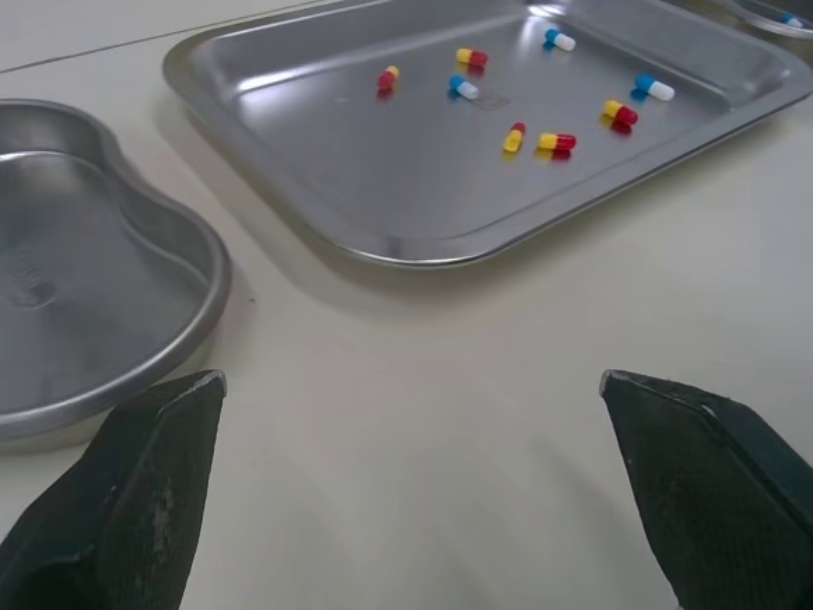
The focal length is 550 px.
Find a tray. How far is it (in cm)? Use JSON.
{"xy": [279, 97], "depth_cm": 28.9}
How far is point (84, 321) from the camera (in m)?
0.183
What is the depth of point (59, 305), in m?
0.187
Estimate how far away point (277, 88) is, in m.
0.295
